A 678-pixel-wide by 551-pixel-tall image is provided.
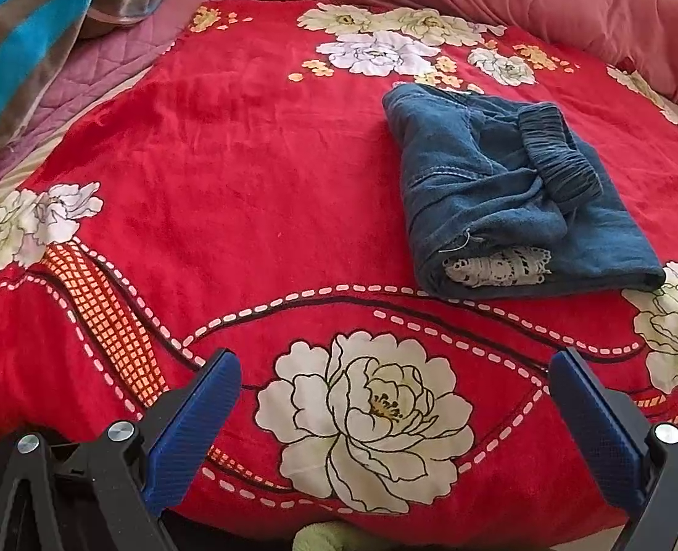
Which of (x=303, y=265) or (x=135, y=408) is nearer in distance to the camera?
(x=135, y=408)

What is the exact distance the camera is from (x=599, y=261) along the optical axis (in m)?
0.192

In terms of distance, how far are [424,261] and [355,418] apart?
3.23 inches

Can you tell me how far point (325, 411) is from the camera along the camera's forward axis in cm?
16.5

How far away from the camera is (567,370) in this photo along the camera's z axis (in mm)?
90

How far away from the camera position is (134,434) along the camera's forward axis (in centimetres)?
7.2

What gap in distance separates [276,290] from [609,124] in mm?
467

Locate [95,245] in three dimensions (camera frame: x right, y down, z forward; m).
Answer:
(-0.158, -0.016, 0.209)

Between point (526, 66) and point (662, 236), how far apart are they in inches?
13.53

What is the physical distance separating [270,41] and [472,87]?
0.281m

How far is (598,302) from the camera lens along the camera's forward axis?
0.198 m

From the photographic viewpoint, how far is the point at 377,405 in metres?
0.168

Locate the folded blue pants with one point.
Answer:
[504,202]

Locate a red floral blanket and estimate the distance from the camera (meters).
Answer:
(221, 177), 0.265 meters

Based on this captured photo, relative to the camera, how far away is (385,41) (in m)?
0.454

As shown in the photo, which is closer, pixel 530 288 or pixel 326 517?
pixel 326 517

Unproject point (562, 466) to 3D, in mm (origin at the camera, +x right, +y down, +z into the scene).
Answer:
(107, 99, 149)

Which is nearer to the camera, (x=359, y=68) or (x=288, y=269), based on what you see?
(x=288, y=269)

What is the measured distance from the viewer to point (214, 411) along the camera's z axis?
97mm
